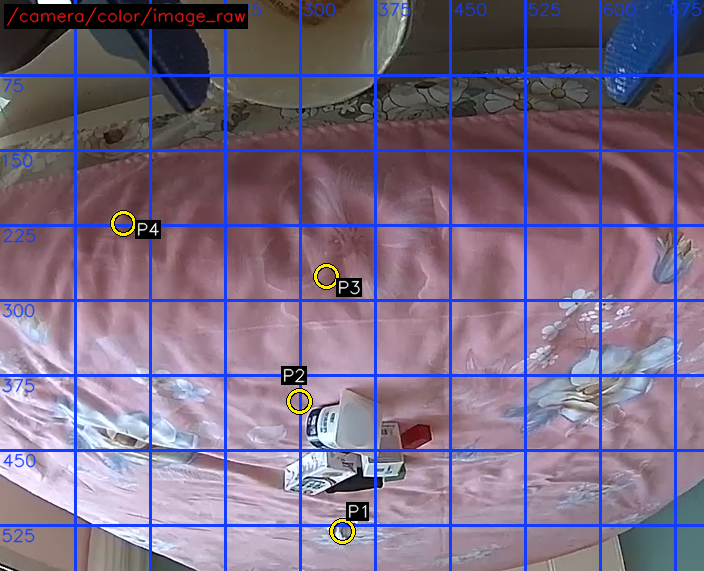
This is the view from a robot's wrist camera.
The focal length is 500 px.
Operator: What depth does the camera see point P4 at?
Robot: 40.3 cm
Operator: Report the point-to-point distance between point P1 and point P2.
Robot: 54.0 cm
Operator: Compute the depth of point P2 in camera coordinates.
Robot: 51.8 cm
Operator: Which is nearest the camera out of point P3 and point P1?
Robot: point P3
